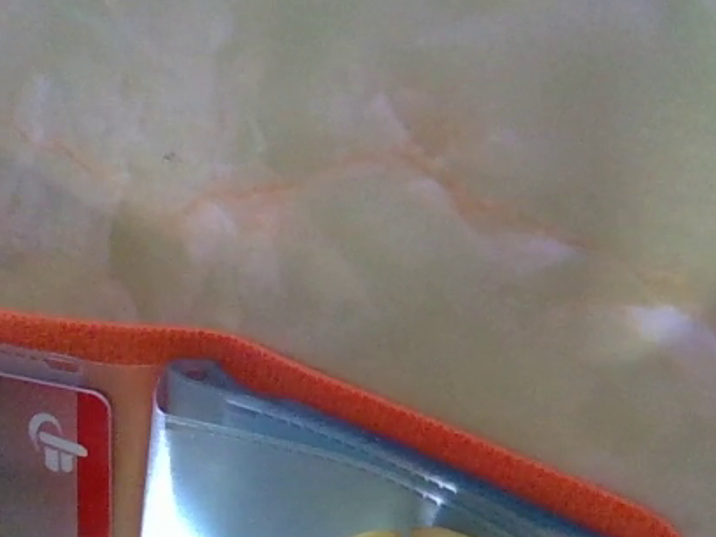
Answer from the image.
Report the depth value at the spot at pixel [622, 458].
=> The spot at pixel [622, 458] sits about 8.0 cm away.
How long would a straight line from the spot at pixel [636, 286] to the spot at pixel [35, 455] be?
=> About 9.4 cm.
Can you tell if the spot at pixel [476, 220] is closer to the camera than the spot at pixel [111, 346]? Return a boolean.
=> true
Depth to the spot at pixel [76, 350], please.
=> About 10.4 cm.
Determine whether the spot at pixel [227, 248] or the spot at pixel [636, 286] is closer to the camera.
=> The spot at pixel [636, 286] is nearer the lens.
Find the distance between the spot at pixel [35, 455] and the camera.
=> Its depth is about 11.0 cm.
